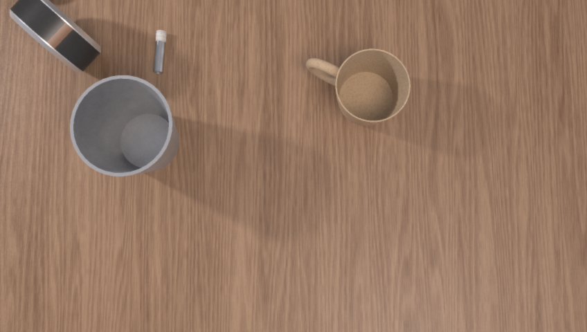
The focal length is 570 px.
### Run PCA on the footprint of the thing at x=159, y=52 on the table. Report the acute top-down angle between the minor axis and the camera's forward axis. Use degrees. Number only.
87

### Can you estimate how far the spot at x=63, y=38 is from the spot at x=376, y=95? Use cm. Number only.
30.7

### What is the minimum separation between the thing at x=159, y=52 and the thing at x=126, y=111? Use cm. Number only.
3.8

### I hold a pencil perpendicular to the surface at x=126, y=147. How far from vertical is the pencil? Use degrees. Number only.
0

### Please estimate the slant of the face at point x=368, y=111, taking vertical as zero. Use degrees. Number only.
90

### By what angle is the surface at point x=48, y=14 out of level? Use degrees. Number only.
9

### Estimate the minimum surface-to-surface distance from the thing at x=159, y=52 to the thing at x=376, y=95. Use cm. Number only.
14.9

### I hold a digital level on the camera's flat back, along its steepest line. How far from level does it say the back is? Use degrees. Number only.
6

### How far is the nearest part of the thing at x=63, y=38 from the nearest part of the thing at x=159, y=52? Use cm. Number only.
5.2

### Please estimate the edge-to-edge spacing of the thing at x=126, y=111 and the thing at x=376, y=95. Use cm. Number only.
13.9

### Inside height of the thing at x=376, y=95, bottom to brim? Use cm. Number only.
5.4

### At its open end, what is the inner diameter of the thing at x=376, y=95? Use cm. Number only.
6.8

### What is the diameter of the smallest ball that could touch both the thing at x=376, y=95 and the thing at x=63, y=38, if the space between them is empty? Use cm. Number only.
20.3

